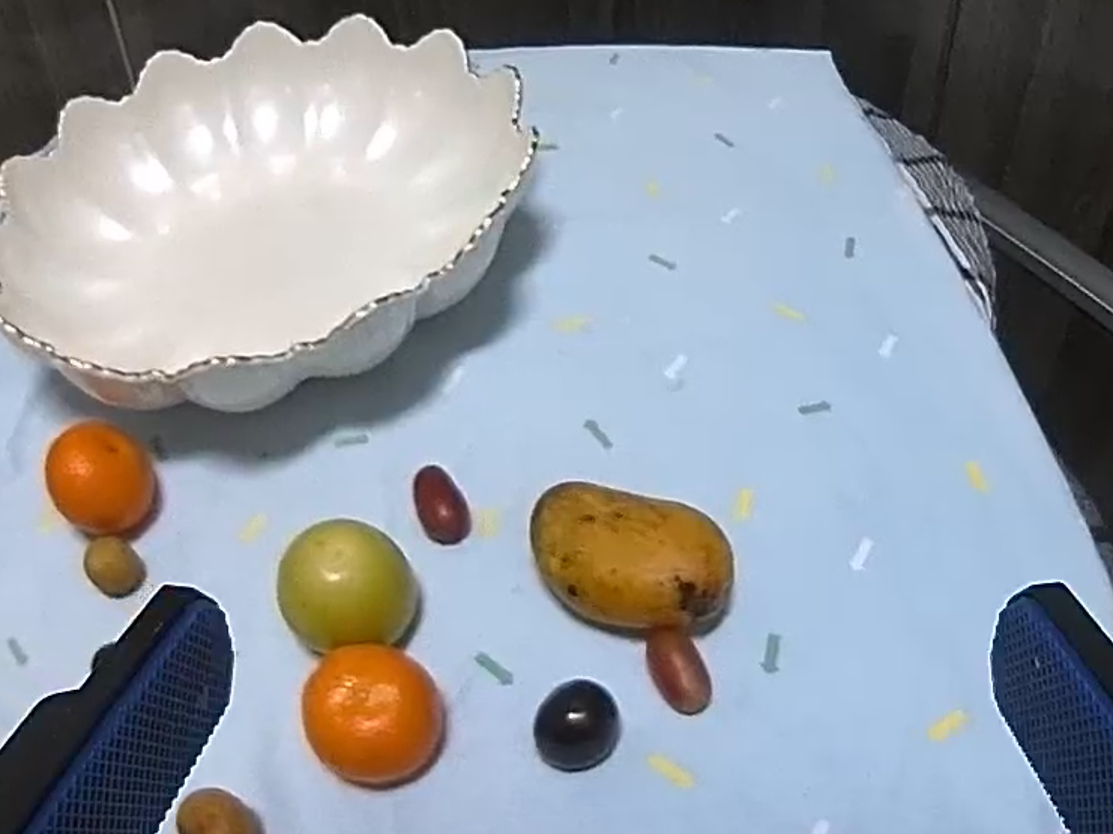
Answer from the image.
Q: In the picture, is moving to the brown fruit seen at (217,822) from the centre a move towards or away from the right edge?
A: away from
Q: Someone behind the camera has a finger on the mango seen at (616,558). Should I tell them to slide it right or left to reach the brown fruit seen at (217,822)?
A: left
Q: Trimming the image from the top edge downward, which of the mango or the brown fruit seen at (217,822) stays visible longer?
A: the brown fruit
